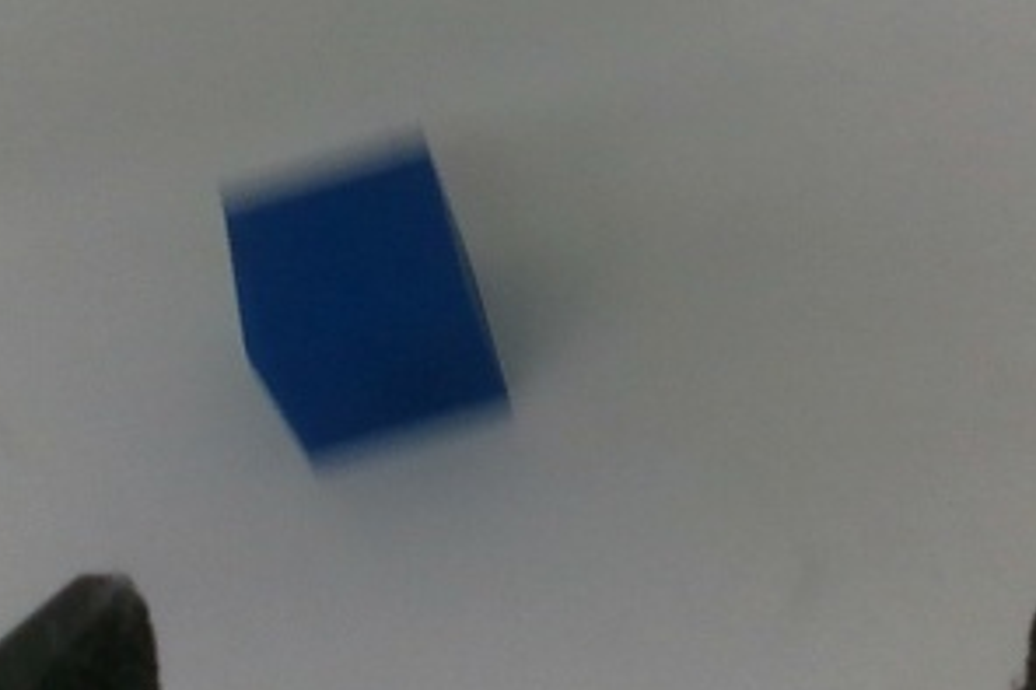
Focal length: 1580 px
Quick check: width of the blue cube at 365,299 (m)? 0.052
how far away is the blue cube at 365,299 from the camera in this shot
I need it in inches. 13.5
